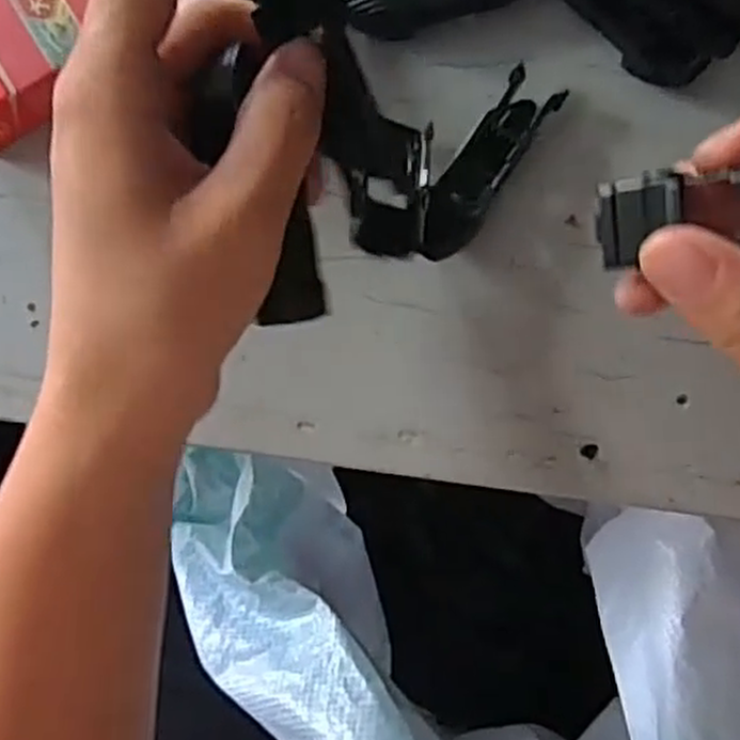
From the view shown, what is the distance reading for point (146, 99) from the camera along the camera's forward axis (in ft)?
0.637

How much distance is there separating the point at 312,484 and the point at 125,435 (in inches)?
11.20

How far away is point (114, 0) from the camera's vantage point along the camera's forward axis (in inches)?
7.47

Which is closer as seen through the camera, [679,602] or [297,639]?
[679,602]

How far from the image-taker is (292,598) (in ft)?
1.255

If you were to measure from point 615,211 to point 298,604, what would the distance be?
252 mm

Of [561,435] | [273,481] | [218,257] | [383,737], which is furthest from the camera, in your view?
[273,481]

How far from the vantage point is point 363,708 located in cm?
34.4

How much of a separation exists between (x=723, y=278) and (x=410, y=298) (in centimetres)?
12.6

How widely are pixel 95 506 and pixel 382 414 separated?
0.109 m

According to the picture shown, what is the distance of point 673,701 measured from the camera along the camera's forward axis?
0.319 metres

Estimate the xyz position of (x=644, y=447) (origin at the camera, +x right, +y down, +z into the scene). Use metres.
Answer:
(0.091, 0.026, 0.275)

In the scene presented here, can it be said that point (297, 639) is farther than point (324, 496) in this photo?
No

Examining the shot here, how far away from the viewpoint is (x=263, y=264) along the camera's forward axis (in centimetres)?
20.4

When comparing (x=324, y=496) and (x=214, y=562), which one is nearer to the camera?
(x=214, y=562)

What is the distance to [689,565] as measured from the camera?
13.92 inches

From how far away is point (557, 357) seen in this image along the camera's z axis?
281 mm

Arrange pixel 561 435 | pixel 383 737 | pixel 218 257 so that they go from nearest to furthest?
pixel 218 257 < pixel 561 435 < pixel 383 737

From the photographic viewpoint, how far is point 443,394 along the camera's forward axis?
28.3 cm

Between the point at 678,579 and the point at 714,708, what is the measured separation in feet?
0.170

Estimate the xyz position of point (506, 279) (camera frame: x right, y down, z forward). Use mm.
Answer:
(47, -31, 283)

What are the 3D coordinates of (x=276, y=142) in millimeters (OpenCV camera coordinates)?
(-22, -53, 196)

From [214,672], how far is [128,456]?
0.221 meters
